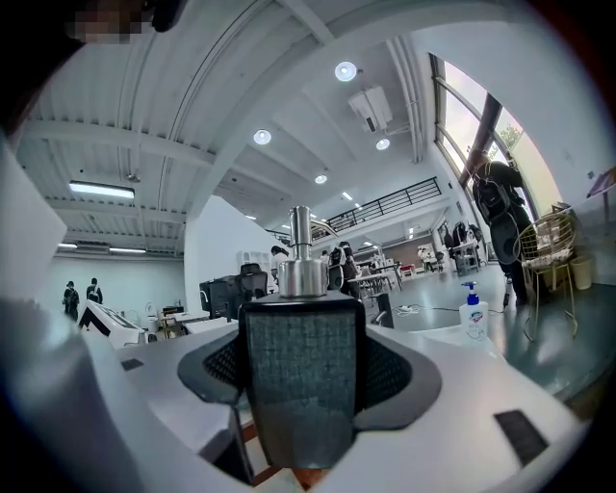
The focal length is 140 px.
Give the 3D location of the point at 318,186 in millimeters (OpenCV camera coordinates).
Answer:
(521, -3486, 7132)

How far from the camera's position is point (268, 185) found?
670.4 centimetres

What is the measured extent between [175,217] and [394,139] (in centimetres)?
718.9

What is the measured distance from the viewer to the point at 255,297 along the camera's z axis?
2125 mm

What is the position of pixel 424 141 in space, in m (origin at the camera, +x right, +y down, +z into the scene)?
(4.087, -3.941, 3.510)

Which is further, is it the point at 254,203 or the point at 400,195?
the point at 254,203

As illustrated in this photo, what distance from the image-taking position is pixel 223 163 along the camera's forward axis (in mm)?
1528

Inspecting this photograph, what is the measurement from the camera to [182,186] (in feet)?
6.234

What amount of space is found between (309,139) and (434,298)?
6.195 metres

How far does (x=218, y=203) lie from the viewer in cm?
367.8

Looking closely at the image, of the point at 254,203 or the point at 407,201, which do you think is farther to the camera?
the point at 254,203

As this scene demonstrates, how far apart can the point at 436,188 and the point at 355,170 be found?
347.4 cm

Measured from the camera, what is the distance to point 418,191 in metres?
4.649

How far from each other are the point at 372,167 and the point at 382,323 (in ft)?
22.826

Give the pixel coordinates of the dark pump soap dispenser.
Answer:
(301, 395)

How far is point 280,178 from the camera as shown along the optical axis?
6.582 metres

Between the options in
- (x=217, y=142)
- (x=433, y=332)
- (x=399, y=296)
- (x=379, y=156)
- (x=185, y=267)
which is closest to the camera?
(x=433, y=332)

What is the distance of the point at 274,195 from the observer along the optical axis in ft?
24.755
